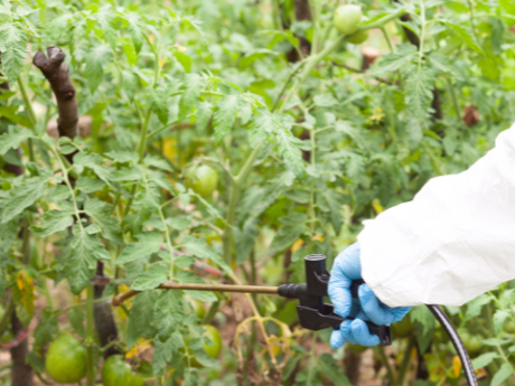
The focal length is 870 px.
Q1. What's the depth to the blue latex glove?
A1. 1.008 meters

Q2. Any idea how wide the blue latex glove is?
A2. 0.109 meters

Q3. The length of the black sprayer handle is what?
A3. 0.140 meters

